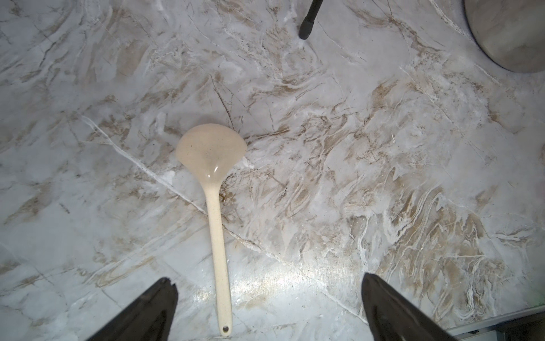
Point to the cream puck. I don't see any cream puck in this image.
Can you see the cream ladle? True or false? true
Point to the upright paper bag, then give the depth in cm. I can't spot any upright paper bag.
